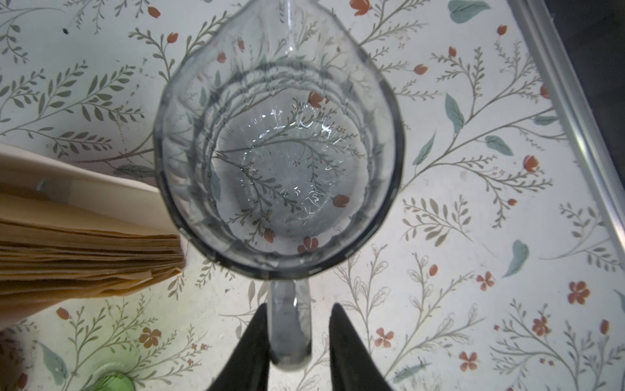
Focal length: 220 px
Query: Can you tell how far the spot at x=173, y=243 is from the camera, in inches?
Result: Approx. 6.0 inches
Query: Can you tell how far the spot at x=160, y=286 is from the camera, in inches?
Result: Approx. 6.2 inches
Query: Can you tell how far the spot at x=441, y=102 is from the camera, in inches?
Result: Approx. 6.6 inches
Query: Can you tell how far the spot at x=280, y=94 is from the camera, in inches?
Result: Approx. 6.5 inches
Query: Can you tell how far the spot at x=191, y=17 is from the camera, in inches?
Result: Approx. 6.6 inches
